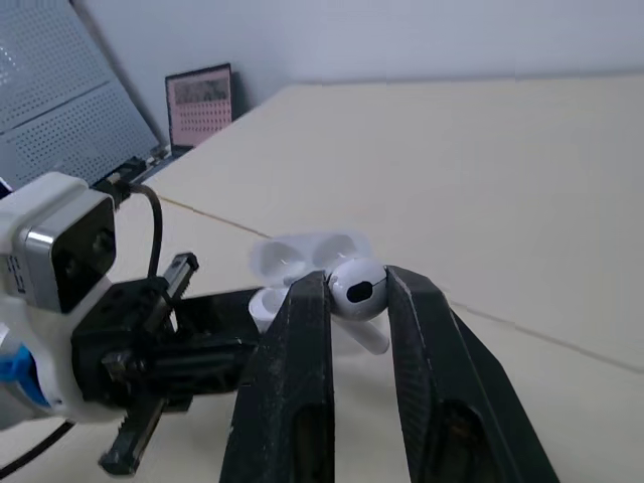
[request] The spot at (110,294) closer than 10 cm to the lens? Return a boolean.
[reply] False
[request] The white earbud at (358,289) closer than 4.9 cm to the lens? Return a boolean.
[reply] False
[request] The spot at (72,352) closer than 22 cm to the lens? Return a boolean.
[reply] True
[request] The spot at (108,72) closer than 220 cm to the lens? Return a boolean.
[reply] True
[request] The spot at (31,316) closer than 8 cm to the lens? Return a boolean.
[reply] False
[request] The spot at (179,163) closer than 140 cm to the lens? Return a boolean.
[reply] True
